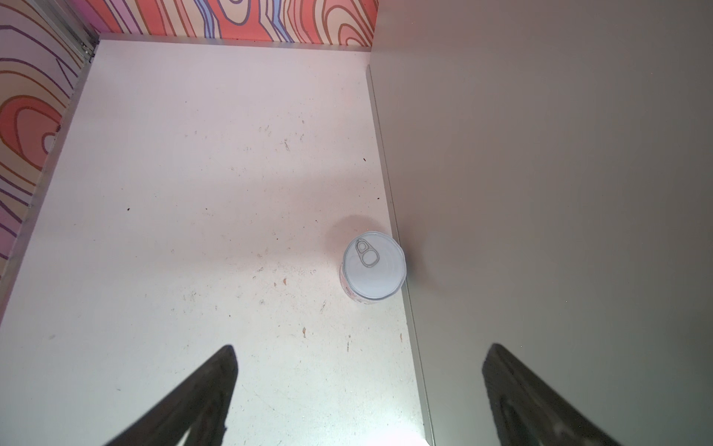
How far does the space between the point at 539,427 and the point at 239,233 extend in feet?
1.140

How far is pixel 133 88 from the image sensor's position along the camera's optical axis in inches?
15.83

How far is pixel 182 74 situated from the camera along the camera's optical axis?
1.389 ft

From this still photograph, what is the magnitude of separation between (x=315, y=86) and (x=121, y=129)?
1.001 feet

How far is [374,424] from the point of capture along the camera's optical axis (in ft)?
0.927

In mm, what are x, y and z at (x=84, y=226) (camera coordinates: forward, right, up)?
(320, -353, -9)

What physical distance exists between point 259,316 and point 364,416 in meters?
0.164

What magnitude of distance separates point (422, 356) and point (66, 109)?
627 mm

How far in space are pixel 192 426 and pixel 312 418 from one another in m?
0.248

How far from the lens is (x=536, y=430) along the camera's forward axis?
68 millimetres

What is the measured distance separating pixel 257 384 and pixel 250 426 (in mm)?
36

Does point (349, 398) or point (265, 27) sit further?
point (265, 27)

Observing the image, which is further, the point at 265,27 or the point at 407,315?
the point at 265,27

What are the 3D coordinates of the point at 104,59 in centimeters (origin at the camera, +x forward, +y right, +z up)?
(41.5, -42.5, 24.8)

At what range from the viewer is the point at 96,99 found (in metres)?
0.387

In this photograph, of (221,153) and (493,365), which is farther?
(221,153)

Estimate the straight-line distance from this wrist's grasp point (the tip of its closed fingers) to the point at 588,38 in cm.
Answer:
16.5

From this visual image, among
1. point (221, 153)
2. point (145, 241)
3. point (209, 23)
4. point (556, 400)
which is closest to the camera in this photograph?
point (556, 400)

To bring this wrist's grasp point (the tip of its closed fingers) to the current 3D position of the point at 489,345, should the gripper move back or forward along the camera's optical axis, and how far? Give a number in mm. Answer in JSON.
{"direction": "forward", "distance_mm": 90}

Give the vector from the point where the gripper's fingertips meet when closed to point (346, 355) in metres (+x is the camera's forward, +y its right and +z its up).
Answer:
(0.210, -0.014, -0.104)

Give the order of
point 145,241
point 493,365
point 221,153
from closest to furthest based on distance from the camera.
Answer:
point 493,365 → point 145,241 → point 221,153

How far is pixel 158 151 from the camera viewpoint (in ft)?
1.209

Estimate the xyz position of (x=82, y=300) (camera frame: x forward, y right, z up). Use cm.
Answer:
(29.1, -32.3, -9.0)

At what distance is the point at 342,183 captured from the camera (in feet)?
1.267

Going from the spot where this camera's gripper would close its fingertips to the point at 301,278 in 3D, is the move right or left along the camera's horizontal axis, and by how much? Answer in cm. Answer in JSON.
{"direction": "left", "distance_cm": 7.4}

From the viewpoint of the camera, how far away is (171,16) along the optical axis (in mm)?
444

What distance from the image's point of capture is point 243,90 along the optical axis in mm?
426
